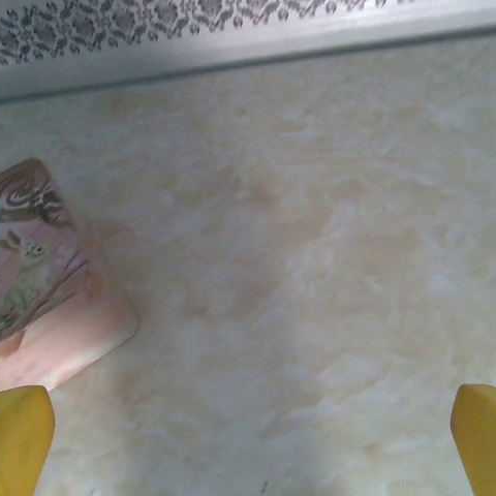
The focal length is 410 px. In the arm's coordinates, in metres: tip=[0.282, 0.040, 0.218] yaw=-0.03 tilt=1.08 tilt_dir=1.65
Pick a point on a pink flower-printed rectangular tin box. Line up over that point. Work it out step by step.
Pink flower-printed rectangular tin box: at (24, 304)
Going straight down, the gripper lands at: (315, 492)
Gap right in the image ≈ -0.184 m
Gap up in the image ≈ 0.110 m
Image right, in the arm's axes = (cos(yaw), sin(yaw)) = (cos(-0.03), sin(-0.03)) = (1.000, -0.030)
Image up, in the arm's axes = (-sin(yaw), cos(yaw)) = (0.030, 1.000)
Move = gap right × image right + gap up × image up = -0.184 × (1.000, -0.030) + 0.110 × (0.030, 1.000) = (-0.181, 0.116) m
Goal = tip + move = (0.282, 0.040) + (-0.181, 0.116) = (0.101, 0.156) m
Distance to move = √((-0.181)² + 0.116²) = 0.215 m
Lined up already (within 0.02 m)? 0.215 ≥ 0.02, so no
